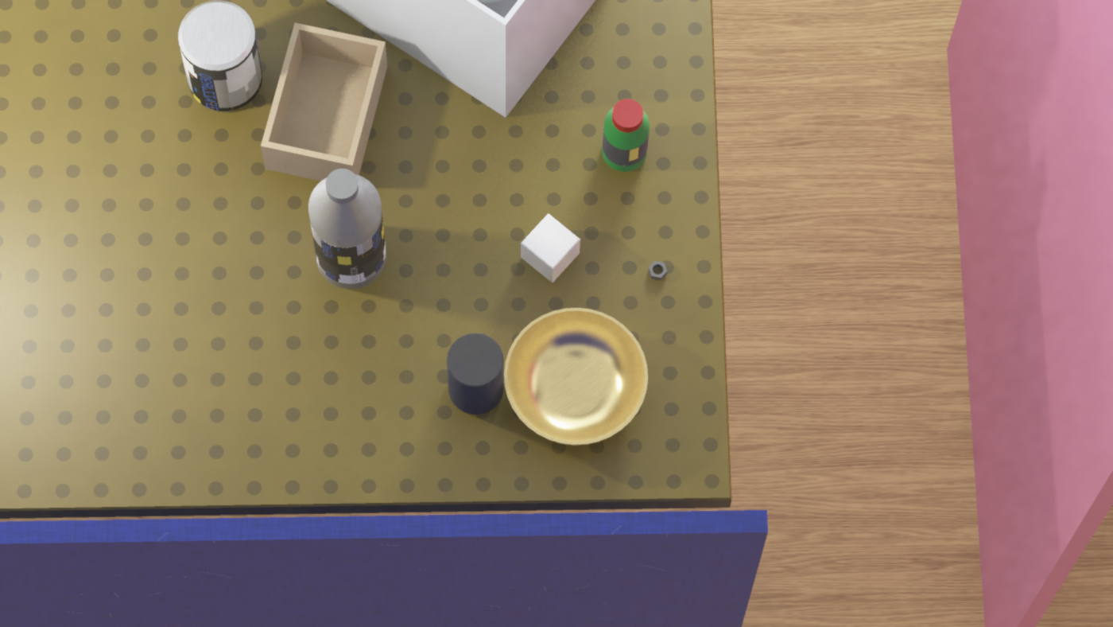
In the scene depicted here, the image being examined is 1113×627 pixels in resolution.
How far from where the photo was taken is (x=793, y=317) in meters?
3.92

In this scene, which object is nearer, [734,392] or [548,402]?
[548,402]

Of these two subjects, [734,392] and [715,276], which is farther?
[734,392]

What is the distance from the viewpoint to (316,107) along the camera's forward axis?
3223 mm

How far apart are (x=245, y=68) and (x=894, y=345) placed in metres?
1.08

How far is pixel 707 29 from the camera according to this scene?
128.36 inches

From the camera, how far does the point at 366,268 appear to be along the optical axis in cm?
312.2

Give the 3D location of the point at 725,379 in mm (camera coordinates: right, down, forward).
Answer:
(163, 63, 3137)

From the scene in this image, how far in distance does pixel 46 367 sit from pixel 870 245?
120.7 centimetres

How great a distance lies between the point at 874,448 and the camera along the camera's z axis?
152.18 inches

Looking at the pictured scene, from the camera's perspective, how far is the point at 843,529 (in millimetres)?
3831

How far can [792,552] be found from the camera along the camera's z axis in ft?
12.54

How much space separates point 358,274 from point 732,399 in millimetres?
869

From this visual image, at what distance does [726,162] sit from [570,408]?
3.047ft

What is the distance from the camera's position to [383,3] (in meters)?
3.17

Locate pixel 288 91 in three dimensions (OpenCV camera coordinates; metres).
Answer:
(-0.265, -0.219, 3.204)

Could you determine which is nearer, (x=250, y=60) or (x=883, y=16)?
(x=250, y=60)

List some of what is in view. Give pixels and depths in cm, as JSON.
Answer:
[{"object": "bowl", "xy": [575, 375], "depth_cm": 313.2}, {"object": "cube", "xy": [550, 247], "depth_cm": 313.6}]
